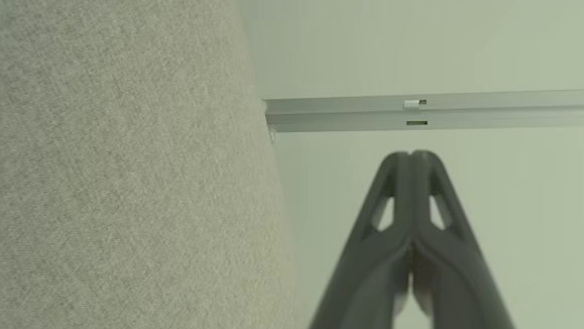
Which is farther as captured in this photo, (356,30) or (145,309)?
(356,30)

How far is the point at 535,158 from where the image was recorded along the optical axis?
2.415 ft

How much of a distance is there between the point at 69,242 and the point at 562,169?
73.8cm

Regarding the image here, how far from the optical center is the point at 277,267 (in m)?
0.445

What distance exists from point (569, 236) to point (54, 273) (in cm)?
83.3

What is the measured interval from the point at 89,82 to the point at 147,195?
62mm

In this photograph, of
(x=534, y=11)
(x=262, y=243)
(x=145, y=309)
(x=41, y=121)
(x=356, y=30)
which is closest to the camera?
(x=41, y=121)

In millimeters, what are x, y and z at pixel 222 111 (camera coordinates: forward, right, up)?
(344, -45, 36)

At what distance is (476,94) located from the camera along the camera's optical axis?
70.8 cm

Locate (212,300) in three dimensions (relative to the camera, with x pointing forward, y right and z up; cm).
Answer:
(31.5, -4.6, -8.1)

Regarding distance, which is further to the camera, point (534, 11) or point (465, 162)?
point (465, 162)

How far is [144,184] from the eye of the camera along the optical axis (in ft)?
0.821

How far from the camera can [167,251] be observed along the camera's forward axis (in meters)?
0.267

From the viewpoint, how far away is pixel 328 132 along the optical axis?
2.658 ft

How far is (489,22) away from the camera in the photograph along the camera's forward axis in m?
0.645

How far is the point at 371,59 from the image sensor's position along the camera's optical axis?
0.738 meters

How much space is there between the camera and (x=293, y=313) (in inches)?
19.03

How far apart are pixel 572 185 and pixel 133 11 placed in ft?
2.410

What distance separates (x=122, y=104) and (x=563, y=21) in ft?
1.965

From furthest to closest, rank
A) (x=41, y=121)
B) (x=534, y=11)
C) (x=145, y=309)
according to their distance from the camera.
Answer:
(x=534, y=11), (x=145, y=309), (x=41, y=121)

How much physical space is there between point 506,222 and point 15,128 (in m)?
0.788

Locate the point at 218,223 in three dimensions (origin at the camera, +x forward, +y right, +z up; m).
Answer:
(0.328, -0.044, -0.037)

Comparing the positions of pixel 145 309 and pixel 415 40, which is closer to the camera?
pixel 145 309
